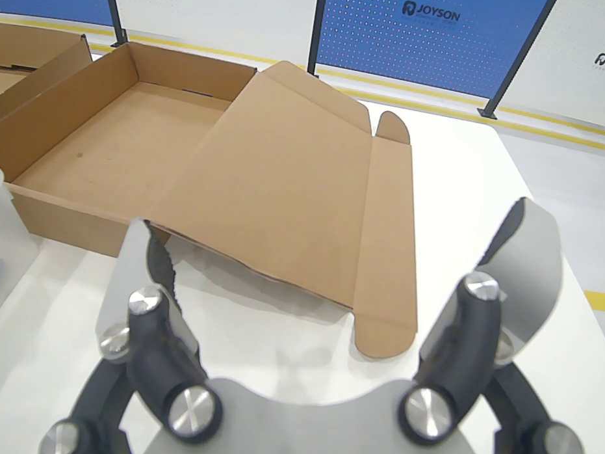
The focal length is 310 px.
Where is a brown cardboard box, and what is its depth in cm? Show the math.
Position in the image: (269, 166)
Edge pixels: (32, 100), (413, 240)
Size in the image = sqrt((413 - 32)^2 + (240 - 100)^2) = 406 px
Physical size: about 48.3 cm
Distance from the camera = focal length * physical size / size in the image = 310 * 48.3 / 406 = 36.9 cm
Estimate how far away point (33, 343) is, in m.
0.237
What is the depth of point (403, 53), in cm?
226.7
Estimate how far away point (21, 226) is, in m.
0.257
